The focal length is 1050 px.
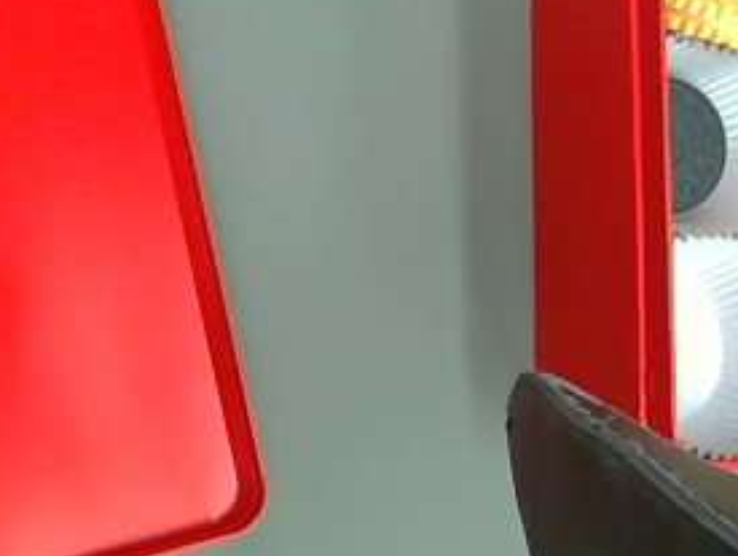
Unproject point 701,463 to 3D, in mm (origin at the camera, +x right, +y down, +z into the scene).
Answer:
(33, 19, 114)

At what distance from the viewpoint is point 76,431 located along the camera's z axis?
0.977ft

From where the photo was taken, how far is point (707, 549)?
9.6cm

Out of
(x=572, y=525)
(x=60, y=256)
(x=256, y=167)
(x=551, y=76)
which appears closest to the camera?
(x=572, y=525)

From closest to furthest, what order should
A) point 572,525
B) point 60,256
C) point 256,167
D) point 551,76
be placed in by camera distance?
point 572,525
point 60,256
point 256,167
point 551,76

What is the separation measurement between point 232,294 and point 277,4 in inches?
3.68

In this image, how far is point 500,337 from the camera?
0.35m

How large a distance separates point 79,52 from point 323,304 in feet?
0.35

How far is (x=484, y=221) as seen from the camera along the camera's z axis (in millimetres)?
354

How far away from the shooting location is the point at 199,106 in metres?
0.32

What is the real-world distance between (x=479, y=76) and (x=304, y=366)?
0.11 m

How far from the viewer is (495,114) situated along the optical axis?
0.36 meters

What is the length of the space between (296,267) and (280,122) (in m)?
0.05

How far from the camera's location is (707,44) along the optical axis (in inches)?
13.83

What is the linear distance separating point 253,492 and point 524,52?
0.17 metres

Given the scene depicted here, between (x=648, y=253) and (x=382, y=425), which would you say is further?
(x=382, y=425)

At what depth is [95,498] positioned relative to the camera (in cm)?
29.9

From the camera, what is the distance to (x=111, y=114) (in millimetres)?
308

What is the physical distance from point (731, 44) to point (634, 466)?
0.884 feet

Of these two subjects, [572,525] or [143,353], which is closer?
[572,525]

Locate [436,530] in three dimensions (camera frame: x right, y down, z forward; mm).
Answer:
(20, 80, 341)

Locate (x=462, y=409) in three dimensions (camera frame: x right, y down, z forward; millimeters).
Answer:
(29, 42, 347)

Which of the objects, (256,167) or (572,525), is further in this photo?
(256,167)
